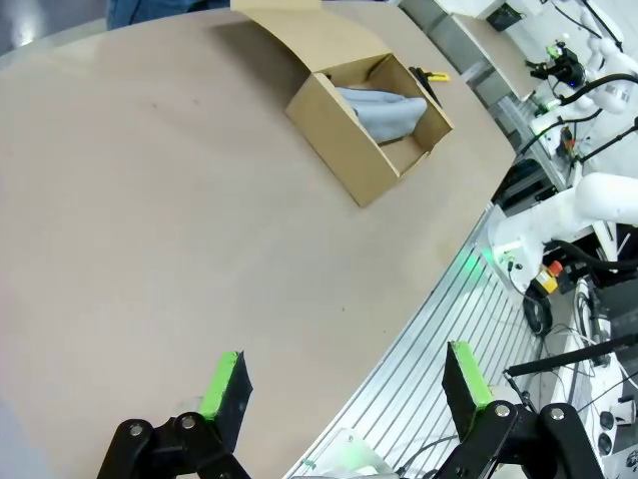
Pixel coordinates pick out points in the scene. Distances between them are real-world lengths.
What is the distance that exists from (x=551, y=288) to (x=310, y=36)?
945 millimetres

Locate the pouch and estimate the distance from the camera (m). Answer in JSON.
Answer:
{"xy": [385, 107], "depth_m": 0.514}

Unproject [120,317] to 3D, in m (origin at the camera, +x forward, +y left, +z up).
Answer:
(0.307, 0.190, -0.074)

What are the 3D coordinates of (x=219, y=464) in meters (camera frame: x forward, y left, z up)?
(0.079, 0.025, -0.058)

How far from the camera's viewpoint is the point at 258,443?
329mm

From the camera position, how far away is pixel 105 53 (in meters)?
0.391

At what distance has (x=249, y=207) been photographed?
42.8 centimetres

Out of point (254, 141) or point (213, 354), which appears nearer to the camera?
point (213, 354)

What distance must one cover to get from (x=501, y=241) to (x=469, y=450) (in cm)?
93.3

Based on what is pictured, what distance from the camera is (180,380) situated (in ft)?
1.038

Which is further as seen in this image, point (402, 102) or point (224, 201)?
point (402, 102)

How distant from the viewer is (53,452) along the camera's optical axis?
0.222 meters

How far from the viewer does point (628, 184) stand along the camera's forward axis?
56.8 cm

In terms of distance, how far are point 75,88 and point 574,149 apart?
2.502m

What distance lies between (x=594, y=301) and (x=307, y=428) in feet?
3.756

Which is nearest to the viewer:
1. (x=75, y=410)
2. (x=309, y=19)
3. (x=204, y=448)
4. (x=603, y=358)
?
(x=204, y=448)

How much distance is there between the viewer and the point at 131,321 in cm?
31.2

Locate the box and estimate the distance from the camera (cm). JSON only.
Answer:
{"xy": [345, 138], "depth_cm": 47.8}

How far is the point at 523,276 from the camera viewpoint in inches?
35.23
